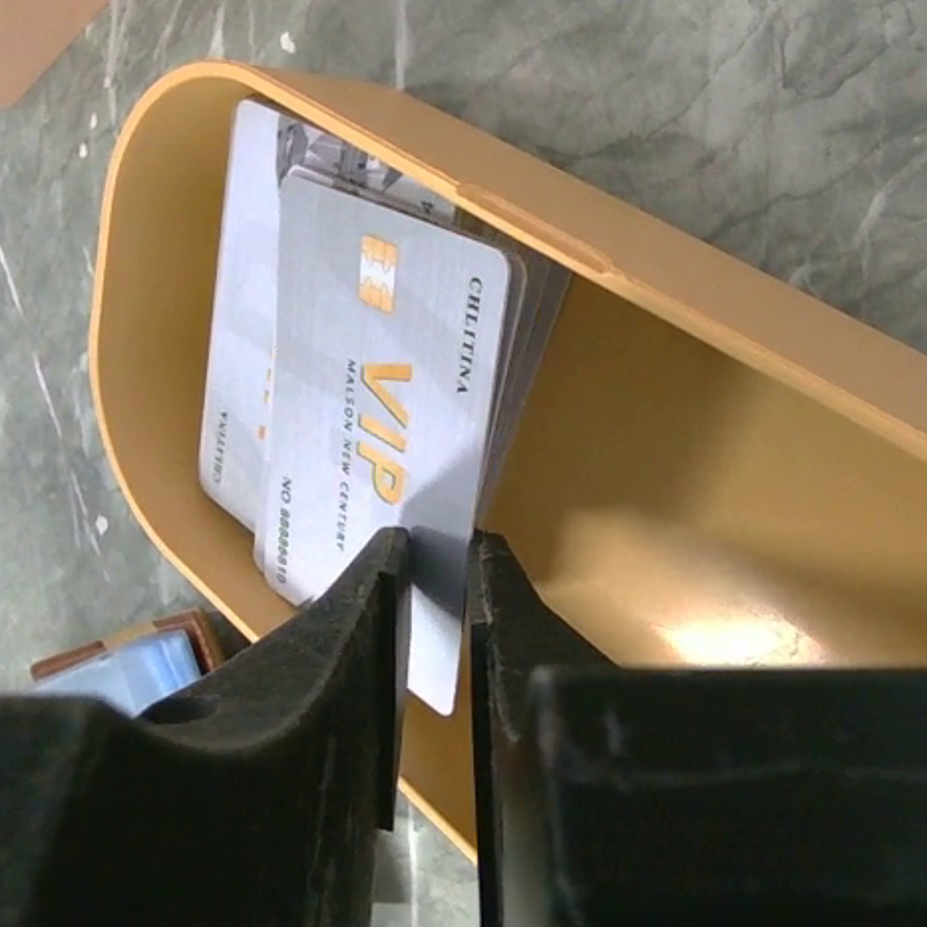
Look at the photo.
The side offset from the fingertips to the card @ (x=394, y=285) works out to 8 millimetres to the left.
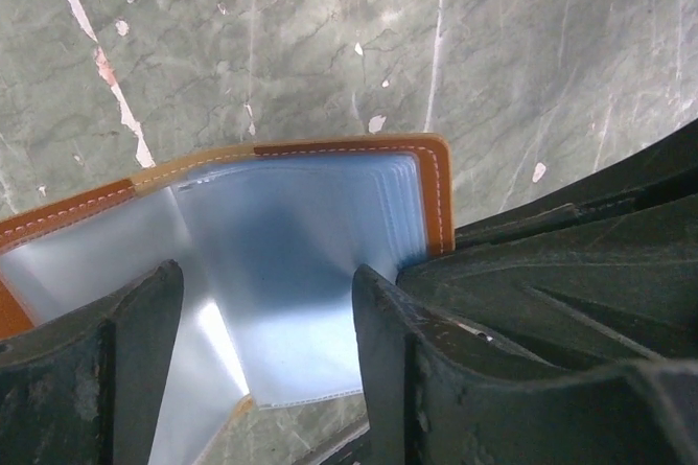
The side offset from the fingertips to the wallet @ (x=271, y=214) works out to 2 millimetres to the right.
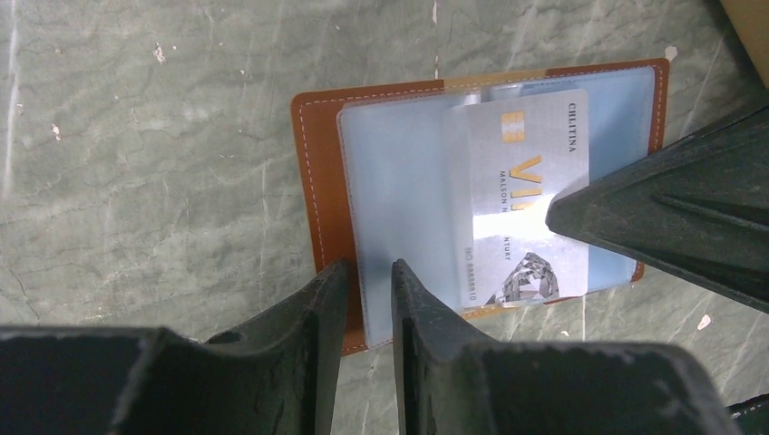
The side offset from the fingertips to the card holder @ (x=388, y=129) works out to 8 millimetres to the right.
